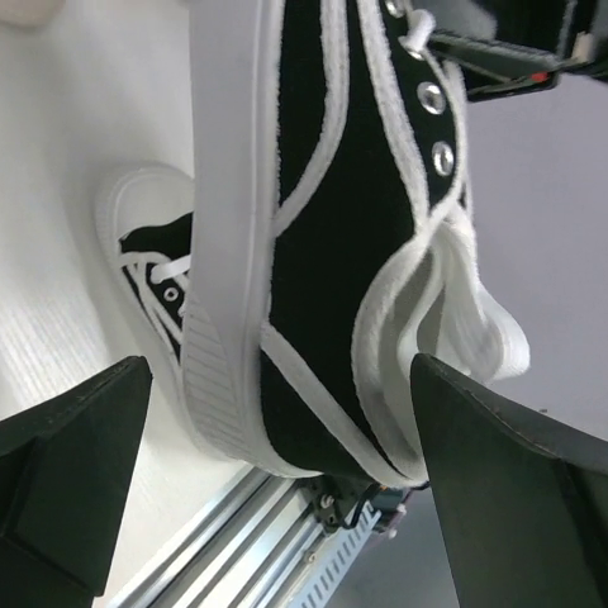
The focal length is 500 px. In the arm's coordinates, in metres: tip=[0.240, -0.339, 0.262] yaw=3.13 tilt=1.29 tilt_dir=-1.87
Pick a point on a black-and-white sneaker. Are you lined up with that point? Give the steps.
Black-and-white sneaker: pixel (335, 233)
Going straight down, the gripper lands at: (278, 368)
Offset right in the image ≈ -0.007 m (measured in the arm's xy plane; from this camera angle, the point appears right of the landing spot)
Offset up in the image ≈ 0.032 m
Image right, in the arm's axes = (cos(yaw), sin(yaw)) = (cos(3.13), sin(3.13)) = (-1.000, 0.012)
Image up, in the arm's axes = (-sin(yaw), cos(yaw)) = (-0.012, -1.000)
Move = offset right * image right + offset up * image up = -0.007 * (-1.000, 0.012) + 0.032 * (-0.012, -1.000) = (0.007, -0.032) m
New position = tip + move = (0.240, -0.339) + (0.007, -0.032) = (0.247, -0.371) m
Length of the move = sqrt(0.007^2 + (-0.032)^2) = 0.033 m
Lined up (within 0.02 m)? 0.033 >= 0.02, so no
